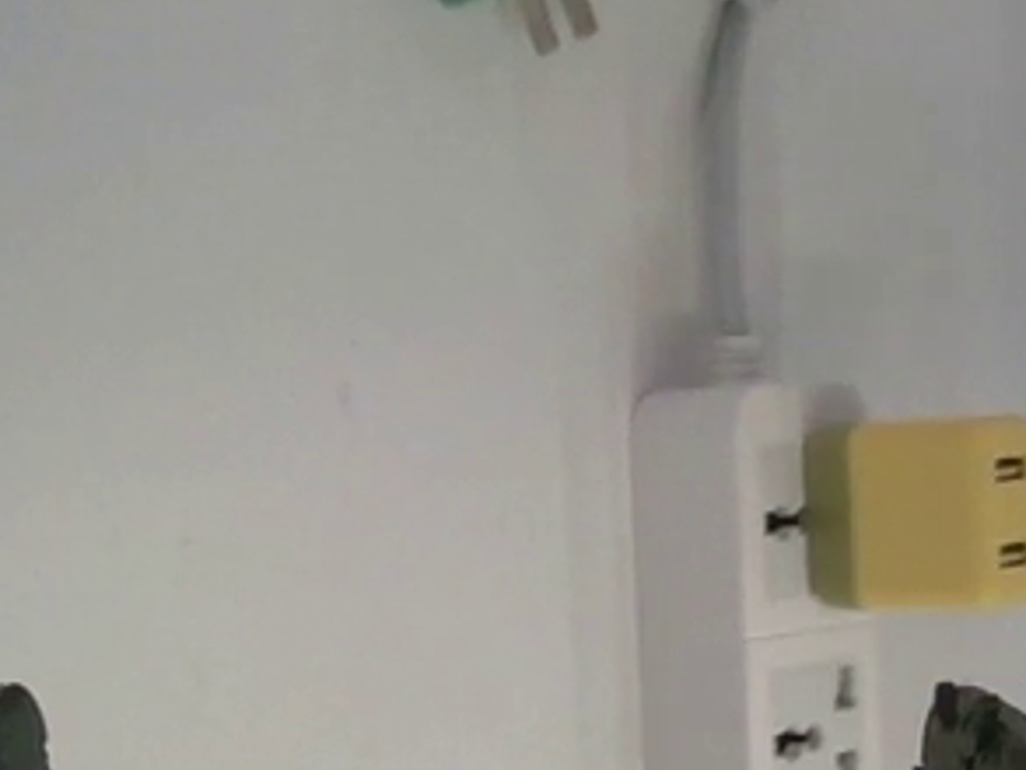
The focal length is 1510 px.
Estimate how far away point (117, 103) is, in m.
0.263
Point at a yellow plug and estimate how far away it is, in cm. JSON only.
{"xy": [929, 491], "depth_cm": 31.7}
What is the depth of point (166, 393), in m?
0.269
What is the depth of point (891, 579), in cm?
32.4
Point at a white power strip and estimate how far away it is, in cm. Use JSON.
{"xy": [765, 659], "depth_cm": 33.0}
